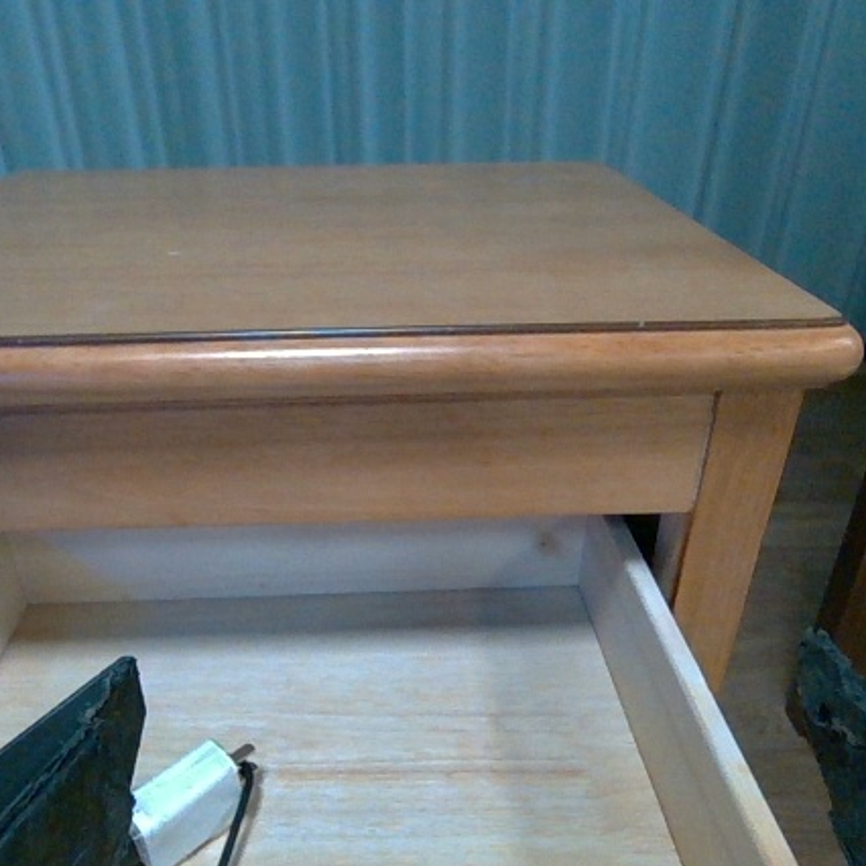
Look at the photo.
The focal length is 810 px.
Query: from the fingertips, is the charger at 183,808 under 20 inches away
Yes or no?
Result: Yes.
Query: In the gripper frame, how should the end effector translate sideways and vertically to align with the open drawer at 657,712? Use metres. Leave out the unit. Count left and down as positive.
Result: (-0.105, 0.184)
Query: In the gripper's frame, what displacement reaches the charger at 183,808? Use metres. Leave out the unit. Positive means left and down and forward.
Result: (0.090, 0.193, 0.136)
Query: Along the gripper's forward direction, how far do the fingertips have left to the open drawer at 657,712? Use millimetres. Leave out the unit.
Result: 179
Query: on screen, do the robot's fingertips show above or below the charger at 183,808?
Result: Above.
